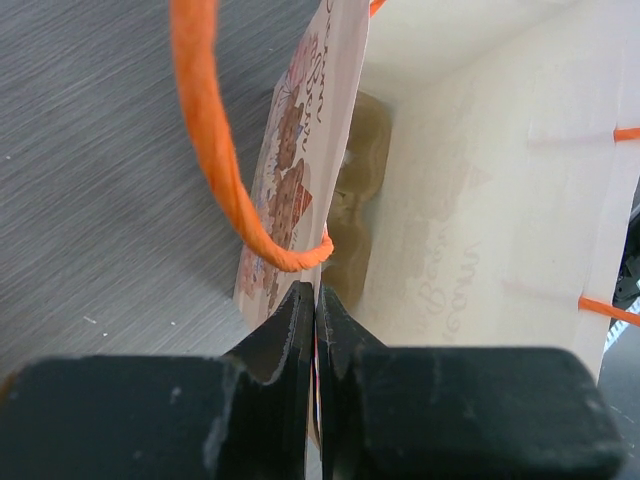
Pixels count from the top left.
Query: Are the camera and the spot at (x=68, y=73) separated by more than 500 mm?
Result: No
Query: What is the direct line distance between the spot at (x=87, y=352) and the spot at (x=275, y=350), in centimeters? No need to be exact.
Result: 32 cm
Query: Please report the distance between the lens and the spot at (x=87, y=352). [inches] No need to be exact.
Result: 13 in
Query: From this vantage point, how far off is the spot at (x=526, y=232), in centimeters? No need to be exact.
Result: 19 cm
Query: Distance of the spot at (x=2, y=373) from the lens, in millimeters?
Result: 313 mm
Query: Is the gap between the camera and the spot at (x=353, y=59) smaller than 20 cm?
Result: Yes
